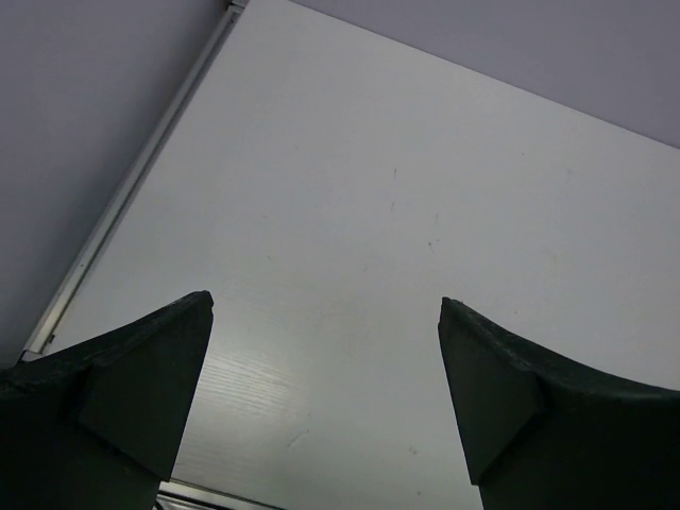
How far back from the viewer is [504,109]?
68.9 cm

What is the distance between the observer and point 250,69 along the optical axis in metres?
0.612

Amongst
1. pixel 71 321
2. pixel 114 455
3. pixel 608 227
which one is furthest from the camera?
pixel 608 227

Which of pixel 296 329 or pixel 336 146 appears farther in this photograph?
pixel 336 146

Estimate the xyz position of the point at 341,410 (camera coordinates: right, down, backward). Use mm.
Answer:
(2, 163, -447)

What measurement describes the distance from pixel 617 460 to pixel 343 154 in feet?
1.822

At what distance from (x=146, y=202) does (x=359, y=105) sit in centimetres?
33.4

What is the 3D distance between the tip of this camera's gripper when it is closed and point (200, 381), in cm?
33.2

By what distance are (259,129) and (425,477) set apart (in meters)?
0.475

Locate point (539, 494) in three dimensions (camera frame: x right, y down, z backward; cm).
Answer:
(3.7, 4.4, -7.7)

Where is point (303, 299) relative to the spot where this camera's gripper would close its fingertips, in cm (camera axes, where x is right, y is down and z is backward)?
(-3.7, 3.0, -33.8)

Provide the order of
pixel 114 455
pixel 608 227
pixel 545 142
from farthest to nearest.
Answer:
pixel 545 142, pixel 608 227, pixel 114 455

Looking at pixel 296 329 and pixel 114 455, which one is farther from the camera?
pixel 296 329

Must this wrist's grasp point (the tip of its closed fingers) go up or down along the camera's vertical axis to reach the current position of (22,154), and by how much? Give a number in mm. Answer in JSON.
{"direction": "up", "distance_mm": 111}

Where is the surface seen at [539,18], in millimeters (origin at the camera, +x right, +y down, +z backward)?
(299, -361, -620)

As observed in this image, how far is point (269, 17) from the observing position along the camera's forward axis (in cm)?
66.3

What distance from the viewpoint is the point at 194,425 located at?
41.3cm

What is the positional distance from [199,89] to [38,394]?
592mm

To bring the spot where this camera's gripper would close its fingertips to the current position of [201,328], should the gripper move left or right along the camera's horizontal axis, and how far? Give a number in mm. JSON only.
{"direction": "left", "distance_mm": 40}

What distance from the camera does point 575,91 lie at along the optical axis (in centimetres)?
70.8

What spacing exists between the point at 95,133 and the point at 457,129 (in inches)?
19.69

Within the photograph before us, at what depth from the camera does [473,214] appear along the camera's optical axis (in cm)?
58.8

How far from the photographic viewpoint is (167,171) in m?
0.518

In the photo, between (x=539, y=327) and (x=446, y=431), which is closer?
(x=446, y=431)

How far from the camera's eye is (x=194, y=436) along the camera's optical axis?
0.410 meters

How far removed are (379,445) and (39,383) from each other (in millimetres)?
421

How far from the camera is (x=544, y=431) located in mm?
72
